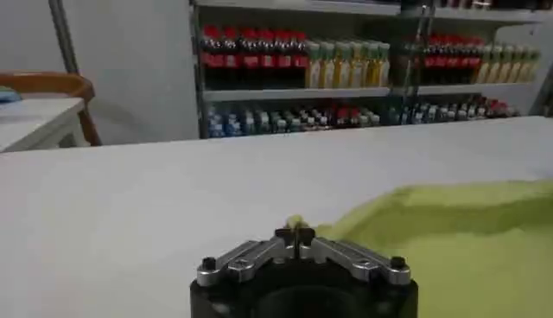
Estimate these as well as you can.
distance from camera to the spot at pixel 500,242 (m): 0.28
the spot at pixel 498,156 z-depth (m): 0.49
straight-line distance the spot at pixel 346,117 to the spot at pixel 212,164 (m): 1.11
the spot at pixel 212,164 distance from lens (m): 0.43
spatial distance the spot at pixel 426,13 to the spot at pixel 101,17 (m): 1.56
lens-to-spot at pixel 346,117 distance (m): 1.42
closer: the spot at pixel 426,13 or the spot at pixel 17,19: spot at pixel 426,13
